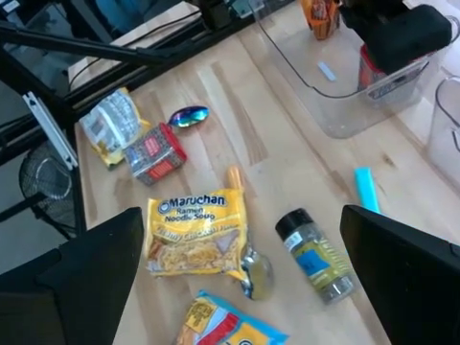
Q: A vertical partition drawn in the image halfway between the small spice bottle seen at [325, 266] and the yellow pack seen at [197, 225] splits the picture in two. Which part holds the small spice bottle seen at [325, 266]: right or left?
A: right
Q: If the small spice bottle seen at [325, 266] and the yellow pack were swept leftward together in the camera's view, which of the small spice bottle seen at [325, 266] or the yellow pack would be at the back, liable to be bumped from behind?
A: the small spice bottle
